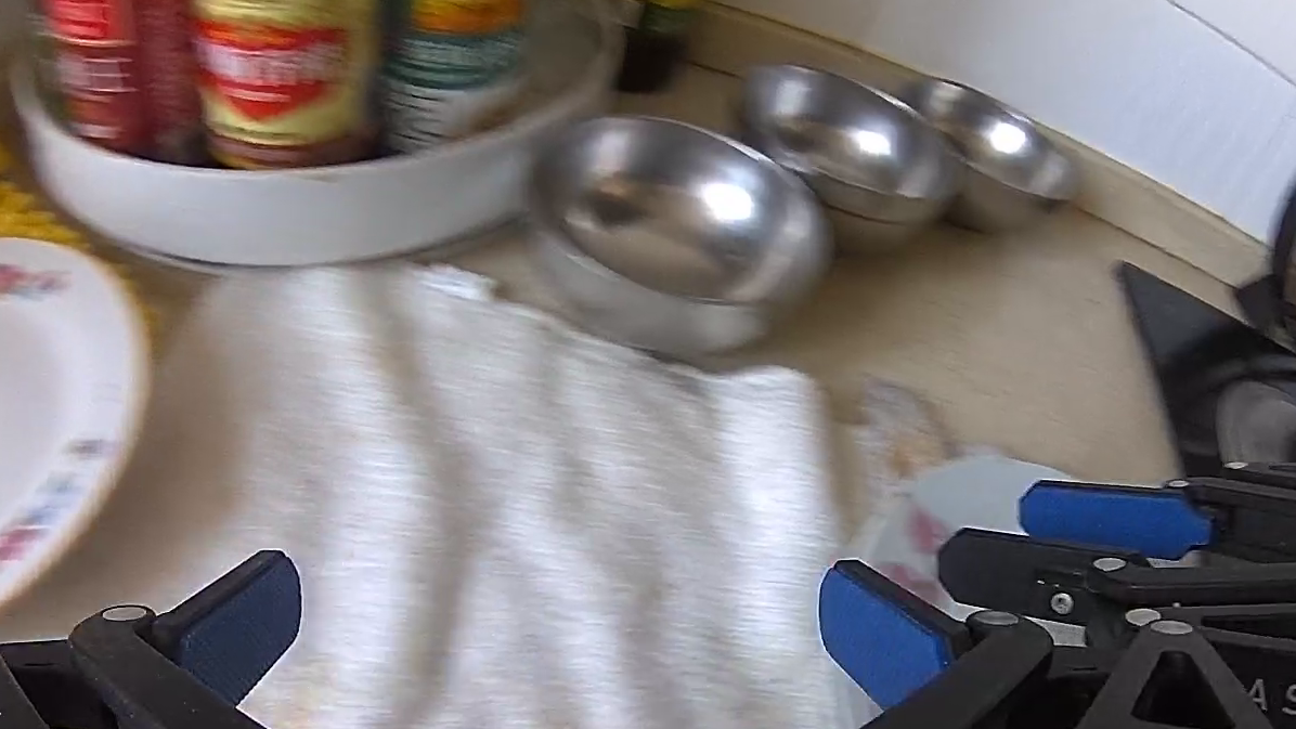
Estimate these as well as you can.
1. how wide the top bowl @ x=673, y=241 is?
10.9 cm
2. Guess how far the white towel @ x=558, y=548 is from the lens.
24.6 cm
3. What is the depth value of the top bowl @ x=673, y=241?
31.9 cm
